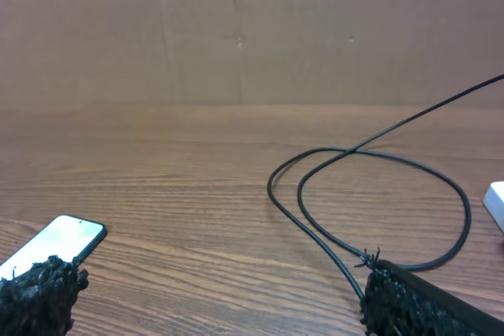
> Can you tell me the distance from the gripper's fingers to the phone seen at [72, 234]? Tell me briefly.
Around 292 millimetres to the phone seen at [72, 234].
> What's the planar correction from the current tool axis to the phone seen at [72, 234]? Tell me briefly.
Move 168 millimetres left and 135 millimetres down.
